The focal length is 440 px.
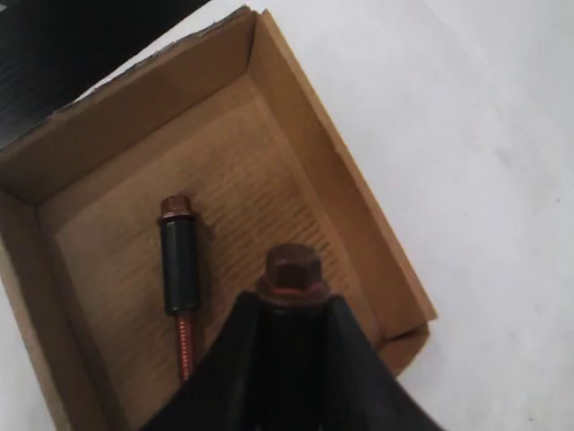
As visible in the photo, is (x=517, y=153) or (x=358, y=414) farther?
(x=517, y=153)

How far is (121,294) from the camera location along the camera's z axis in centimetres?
21.3

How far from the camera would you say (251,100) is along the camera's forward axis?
0.815ft

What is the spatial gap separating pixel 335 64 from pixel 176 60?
0.320 ft

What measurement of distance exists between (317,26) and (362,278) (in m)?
0.149

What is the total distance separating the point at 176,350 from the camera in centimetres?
20.9

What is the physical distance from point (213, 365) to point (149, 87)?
0.506ft

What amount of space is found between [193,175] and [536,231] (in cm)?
19.0

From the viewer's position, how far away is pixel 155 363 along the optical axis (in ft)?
0.679

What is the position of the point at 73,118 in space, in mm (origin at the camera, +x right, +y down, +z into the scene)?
(-90, -33, 188)

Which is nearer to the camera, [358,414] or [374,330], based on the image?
[358,414]

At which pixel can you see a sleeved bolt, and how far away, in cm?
[290, 267], 10.3 cm

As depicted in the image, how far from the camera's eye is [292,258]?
0.104 m

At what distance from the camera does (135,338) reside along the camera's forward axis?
0.208 metres

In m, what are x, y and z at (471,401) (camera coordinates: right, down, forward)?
(0.088, 0.099, 0.215)

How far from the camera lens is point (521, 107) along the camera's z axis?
0.881 feet

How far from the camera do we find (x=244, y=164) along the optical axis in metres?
0.239

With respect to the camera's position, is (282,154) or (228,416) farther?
(282,154)
